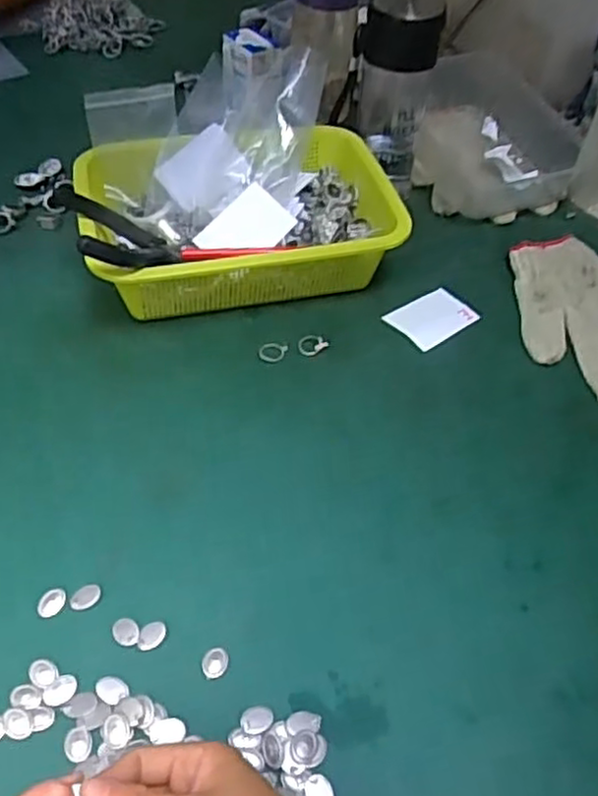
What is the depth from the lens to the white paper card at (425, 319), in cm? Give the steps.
Edges: (382, 320), (480, 316)
True span across the view ≈ 8.7 cm
Apparent span = √((480 − 382)² + (320 − 316)²) = 98 px
Focal length ≈ 700 px
Distance from the camera = focal length × true span / apparent span = 700 × 8.7 / 98 = 62.1 cm
